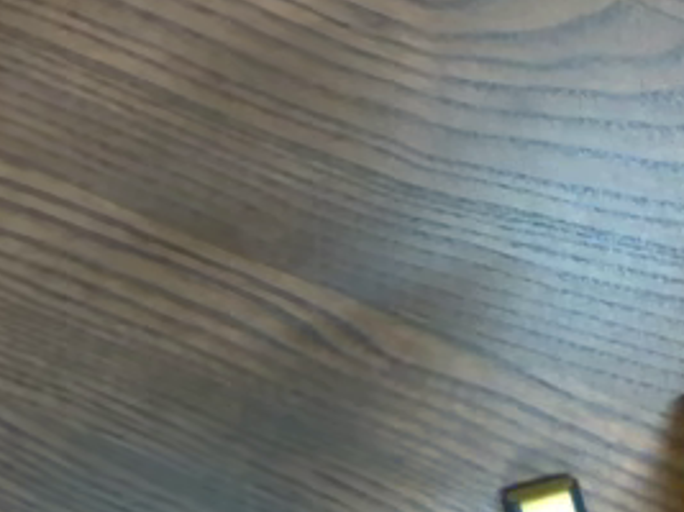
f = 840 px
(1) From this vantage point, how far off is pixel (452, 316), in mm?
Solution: 268 millimetres
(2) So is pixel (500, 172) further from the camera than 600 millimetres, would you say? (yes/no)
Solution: No
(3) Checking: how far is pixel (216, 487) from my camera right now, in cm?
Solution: 27.2 centimetres
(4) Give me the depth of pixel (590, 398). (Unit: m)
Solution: 0.267 metres
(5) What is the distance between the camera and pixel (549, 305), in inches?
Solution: 10.5 inches
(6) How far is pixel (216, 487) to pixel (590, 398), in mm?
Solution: 123 millimetres
